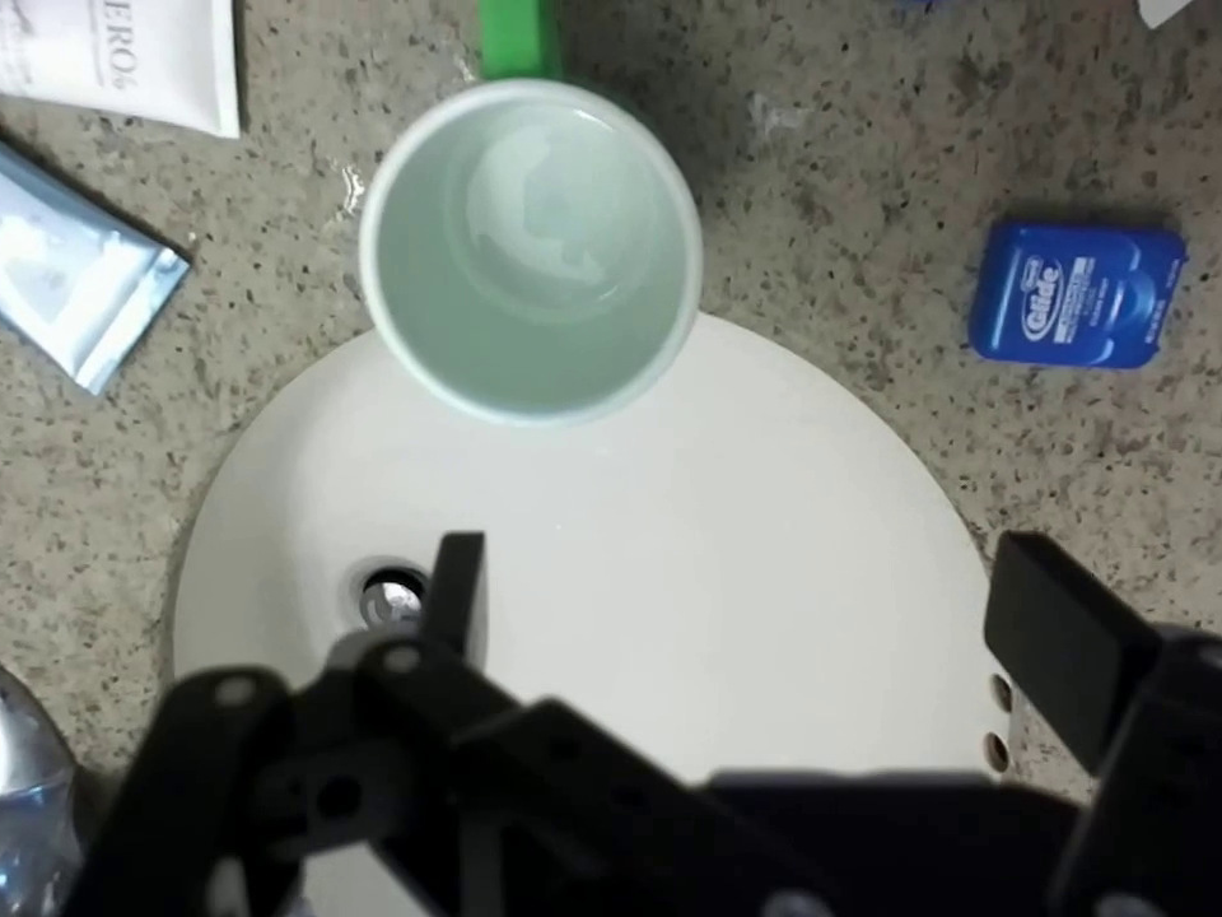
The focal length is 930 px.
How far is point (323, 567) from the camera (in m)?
0.360
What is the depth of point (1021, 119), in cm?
26.4
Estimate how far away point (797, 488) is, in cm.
32.2
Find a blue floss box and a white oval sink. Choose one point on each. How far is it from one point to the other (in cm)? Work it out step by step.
Blue floss box: pixel (1077, 296), depth ~ 26.7 cm
White oval sink: pixel (755, 510), depth ~ 32.8 cm
Difference in the image plane ~ 10.2 cm
Depth difference = 32.8 - 26.7 = 6.1 cm
Total distance = sqrt(difference in the image plane**2 + depth difference**2) = sqrt(10.2**2 + 6.1**2) = 11.9 cm
